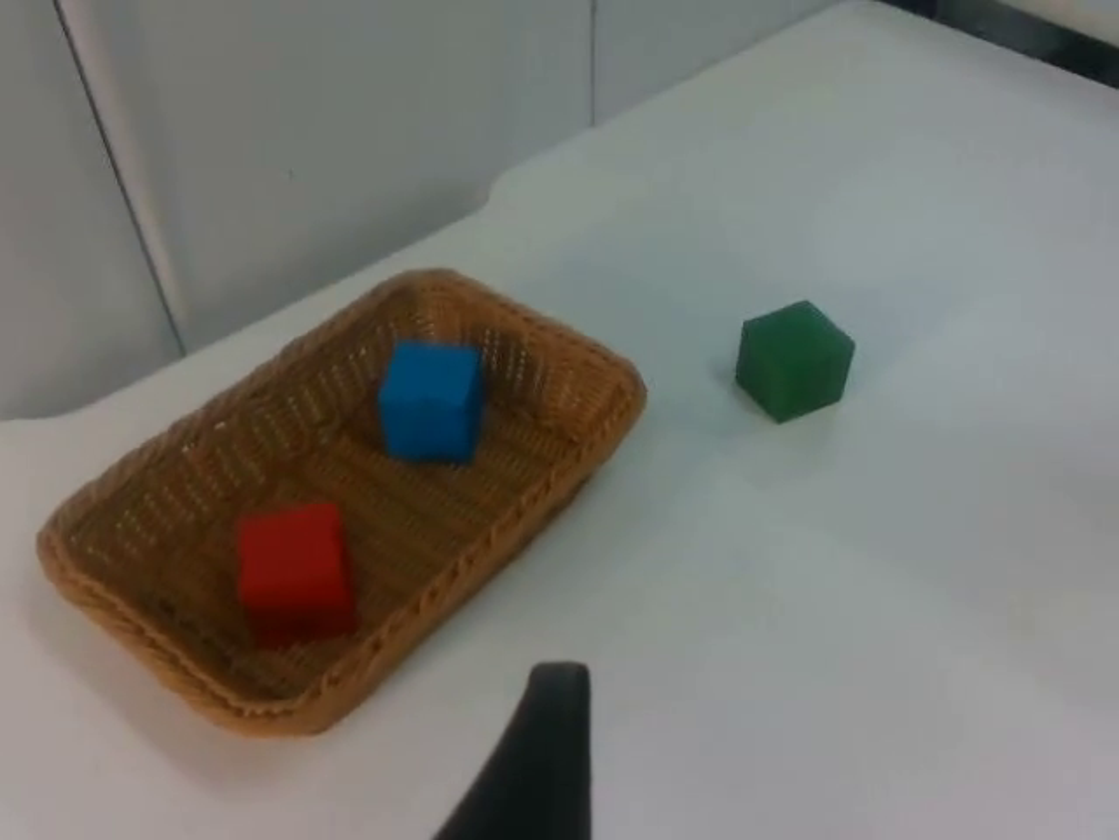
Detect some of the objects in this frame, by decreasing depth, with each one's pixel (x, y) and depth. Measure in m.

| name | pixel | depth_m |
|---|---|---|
| green cube | [792, 359] | 0.636 |
| blue cube | [430, 396] | 0.593 |
| brown wicker basket | [145, 548] | 0.572 |
| red cube | [294, 585] | 0.509 |

